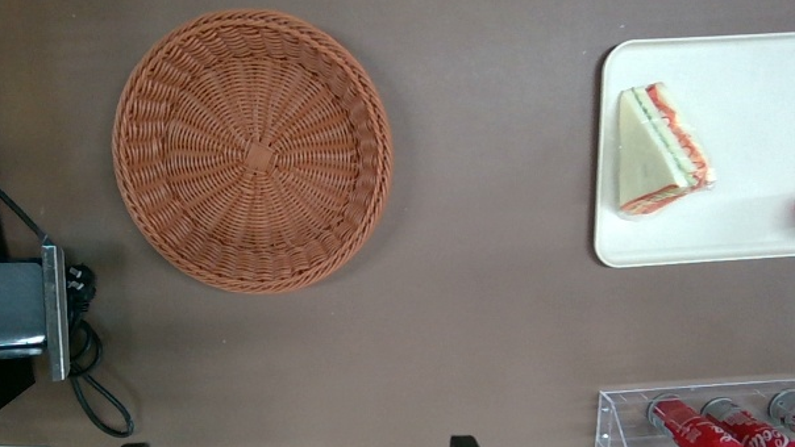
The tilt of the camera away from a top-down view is 10°.
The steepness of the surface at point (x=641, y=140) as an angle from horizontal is 87°.
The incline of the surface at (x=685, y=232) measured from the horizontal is 0°.
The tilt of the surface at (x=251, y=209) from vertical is 88°.
